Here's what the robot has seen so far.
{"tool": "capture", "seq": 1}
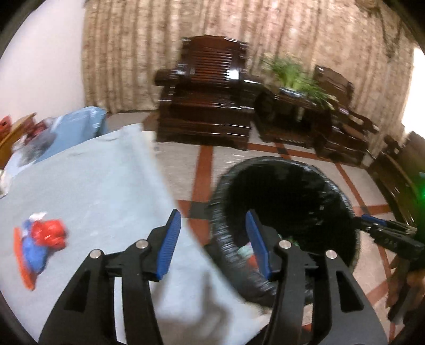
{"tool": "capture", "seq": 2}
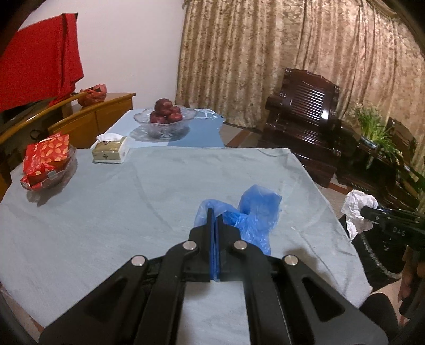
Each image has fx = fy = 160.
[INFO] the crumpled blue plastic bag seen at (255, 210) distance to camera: 13.7 centimeters.
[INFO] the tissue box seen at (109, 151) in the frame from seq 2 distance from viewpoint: 44.3 centimeters.
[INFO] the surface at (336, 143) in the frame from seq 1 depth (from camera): 133.7 centimeters.
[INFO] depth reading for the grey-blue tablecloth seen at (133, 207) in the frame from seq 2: 34.6 centimeters.
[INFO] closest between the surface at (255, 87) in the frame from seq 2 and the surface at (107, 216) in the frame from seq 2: The surface at (107, 216) in the frame from seq 2.
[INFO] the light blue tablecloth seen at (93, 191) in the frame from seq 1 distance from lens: 27.5 centimeters.
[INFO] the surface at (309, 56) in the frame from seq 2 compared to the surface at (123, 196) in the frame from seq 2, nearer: The surface at (123, 196) in the frame from seq 2.
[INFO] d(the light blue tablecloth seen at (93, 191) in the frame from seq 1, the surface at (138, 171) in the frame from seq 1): 11.5 centimeters.
